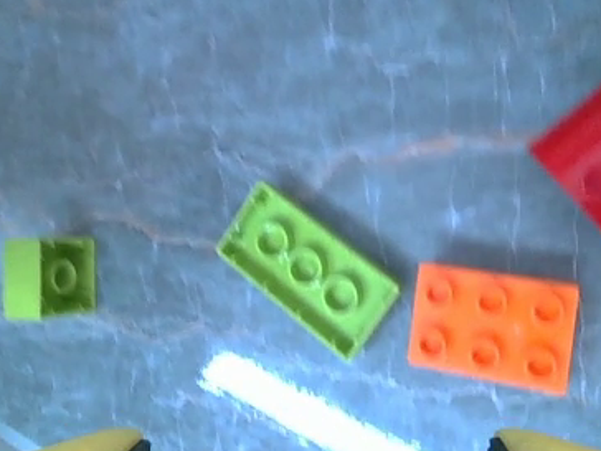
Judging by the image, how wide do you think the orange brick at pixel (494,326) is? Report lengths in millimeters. 32 mm
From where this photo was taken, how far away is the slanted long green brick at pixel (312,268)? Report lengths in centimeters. 22.9 cm
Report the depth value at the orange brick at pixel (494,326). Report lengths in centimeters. 19.4 cm
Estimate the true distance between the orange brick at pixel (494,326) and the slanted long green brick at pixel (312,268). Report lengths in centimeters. 6.6 cm
